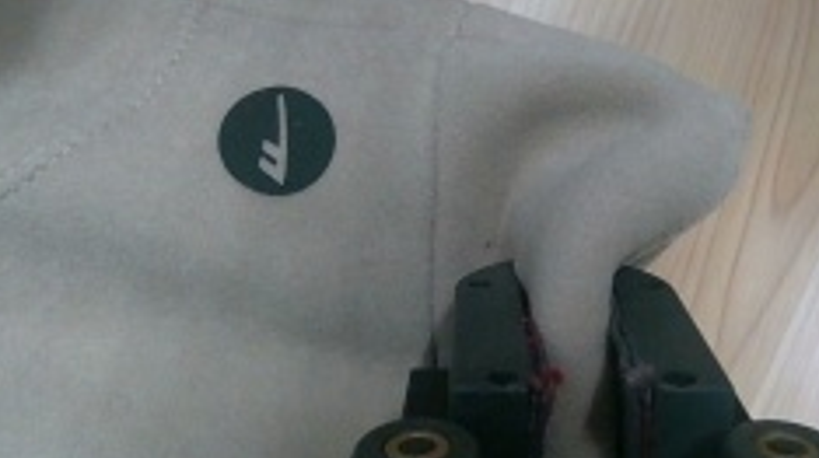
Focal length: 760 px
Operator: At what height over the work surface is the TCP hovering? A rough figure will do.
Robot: approximately 103 mm
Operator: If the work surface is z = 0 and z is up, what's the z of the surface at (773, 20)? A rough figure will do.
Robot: approximately 0 mm
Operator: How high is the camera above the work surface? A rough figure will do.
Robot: approximately 215 mm
